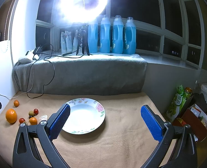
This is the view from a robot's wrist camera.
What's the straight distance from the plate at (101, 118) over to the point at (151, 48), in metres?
1.023 metres.

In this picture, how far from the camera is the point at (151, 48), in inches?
34.6 inches.

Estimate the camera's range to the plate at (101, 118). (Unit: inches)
11.4 inches.

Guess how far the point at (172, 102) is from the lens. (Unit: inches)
19.9 inches.

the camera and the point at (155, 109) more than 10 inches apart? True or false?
True.

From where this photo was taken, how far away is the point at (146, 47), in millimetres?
873 millimetres.

